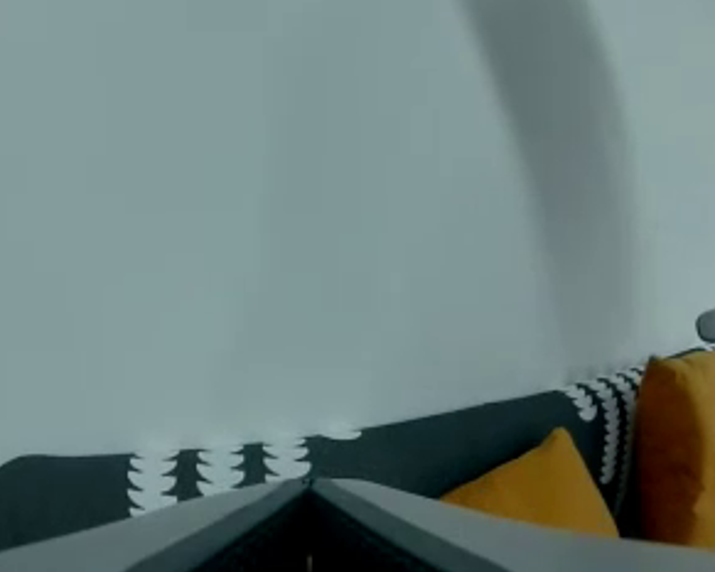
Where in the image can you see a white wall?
(151,52)
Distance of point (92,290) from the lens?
11.5 in
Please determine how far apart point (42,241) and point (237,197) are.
7.3 in
